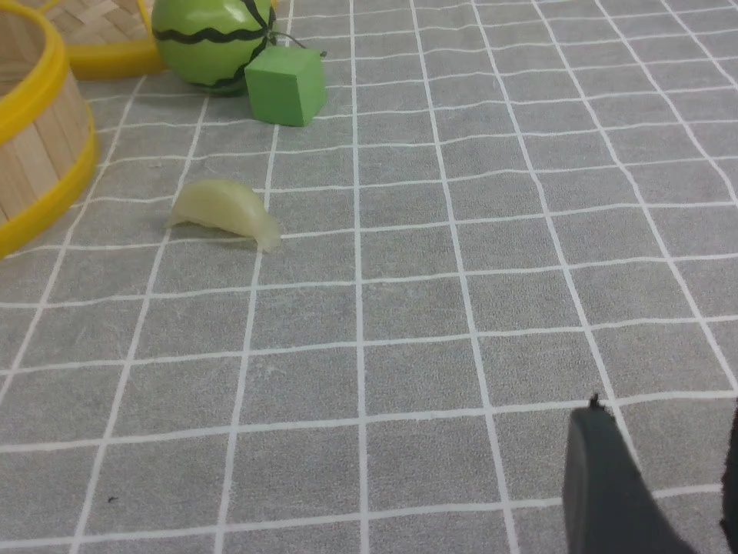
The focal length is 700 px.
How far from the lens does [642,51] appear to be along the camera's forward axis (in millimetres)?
481

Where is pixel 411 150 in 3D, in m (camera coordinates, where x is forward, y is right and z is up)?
(0.408, 0.025, 0.074)

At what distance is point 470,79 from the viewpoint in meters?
0.468

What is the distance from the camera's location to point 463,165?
391 millimetres

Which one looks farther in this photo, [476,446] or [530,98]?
[530,98]

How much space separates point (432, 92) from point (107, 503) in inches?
12.55

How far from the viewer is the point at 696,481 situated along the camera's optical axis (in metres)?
0.236

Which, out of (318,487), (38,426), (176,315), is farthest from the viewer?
(176,315)

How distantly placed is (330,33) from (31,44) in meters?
0.205

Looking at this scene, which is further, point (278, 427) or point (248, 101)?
point (248, 101)

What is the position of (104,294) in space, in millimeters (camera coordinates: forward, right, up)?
(331, -123, -8)

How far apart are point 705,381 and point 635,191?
129 millimetres

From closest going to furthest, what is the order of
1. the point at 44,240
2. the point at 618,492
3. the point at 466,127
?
the point at 618,492 → the point at 44,240 → the point at 466,127

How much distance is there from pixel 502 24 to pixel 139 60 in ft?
0.867

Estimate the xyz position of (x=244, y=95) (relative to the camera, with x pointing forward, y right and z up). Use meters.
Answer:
(0.470, -0.083, 0.121)

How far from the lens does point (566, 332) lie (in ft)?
0.958

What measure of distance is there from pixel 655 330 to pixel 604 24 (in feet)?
1.033

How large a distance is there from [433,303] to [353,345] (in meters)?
0.042

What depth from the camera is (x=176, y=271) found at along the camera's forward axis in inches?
13.41

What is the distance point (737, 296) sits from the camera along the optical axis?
30.0cm

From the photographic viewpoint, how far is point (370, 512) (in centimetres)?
23.7

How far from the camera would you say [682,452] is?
245 millimetres

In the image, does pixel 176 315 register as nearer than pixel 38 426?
No
